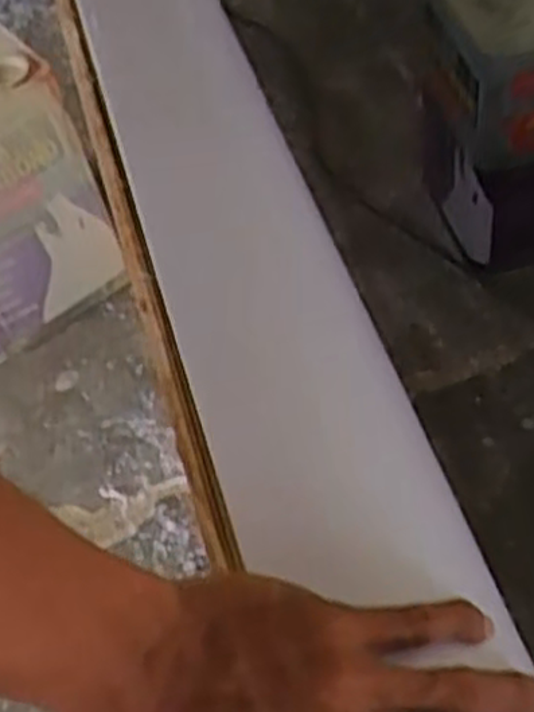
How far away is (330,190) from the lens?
128.9cm

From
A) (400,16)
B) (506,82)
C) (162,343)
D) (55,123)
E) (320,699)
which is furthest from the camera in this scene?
(400,16)

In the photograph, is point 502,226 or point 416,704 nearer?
point 416,704

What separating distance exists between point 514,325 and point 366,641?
0.856m

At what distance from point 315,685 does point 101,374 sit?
92.6 centimetres

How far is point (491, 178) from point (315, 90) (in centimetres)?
46.2

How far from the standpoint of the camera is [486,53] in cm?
93.5

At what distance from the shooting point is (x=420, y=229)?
4.040 ft

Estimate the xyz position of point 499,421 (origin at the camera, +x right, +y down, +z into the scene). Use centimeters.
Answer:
(27.1, 7.6, 108.5)

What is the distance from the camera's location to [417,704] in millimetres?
321

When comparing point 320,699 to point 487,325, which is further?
point 487,325

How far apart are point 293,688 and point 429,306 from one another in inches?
35.14

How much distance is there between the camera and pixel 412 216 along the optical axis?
1.224 m

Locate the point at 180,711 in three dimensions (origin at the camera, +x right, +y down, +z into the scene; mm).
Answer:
(-28, 115, 307)

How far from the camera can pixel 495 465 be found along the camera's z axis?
3.496 feet

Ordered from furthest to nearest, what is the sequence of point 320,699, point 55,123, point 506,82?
1. point 55,123
2. point 506,82
3. point 320,699

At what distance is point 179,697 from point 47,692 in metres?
0.044

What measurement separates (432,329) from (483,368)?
8.1 centimetres

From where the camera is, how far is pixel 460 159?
3.532 ft

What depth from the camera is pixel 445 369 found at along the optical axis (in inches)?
44.18

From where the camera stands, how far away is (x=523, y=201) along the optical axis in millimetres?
1080

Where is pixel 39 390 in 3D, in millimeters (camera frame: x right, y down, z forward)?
(-282, 44, 1205)
